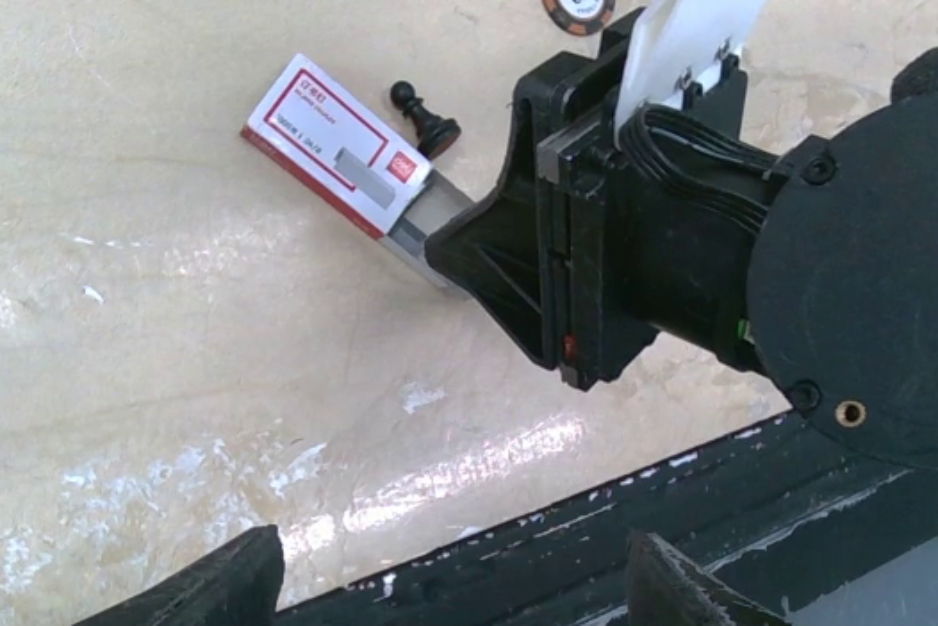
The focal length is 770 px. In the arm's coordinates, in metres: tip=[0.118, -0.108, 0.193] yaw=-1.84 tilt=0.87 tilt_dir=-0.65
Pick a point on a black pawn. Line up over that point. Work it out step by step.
Black pawn: at (437, 132)
Spot straight below the gripper: (287, 450)
Offset right in the picture ≈ 0.058 m
Offset up in the picture ≈ 0.132 m
Picture right, in the arm's axes = (cos(yaw), sin(yaw)) = (cos(-1.84), sin(-1.84)) = (-0.266, -0.964)
Picture up, in the arm's axes = (-sin(yaw), cos(yaw)) = (0.964, -0.266)
Move = offset right * picture right + offset up * picture up = 0.058 * (-0.266, -0.964) + 0.132 * (0.964, -0.266) = (0.112, -0.091) m
New position = tip + move = (0.118, -0.108) + (0.112, -0.091) = (0.230, -0.199) m
Distance to move = sqrt(0.112^2 + (-0.091)^2) = 0.144 m
Lined up already (within 0.02 m)? 0.144 >= 0.02, so no
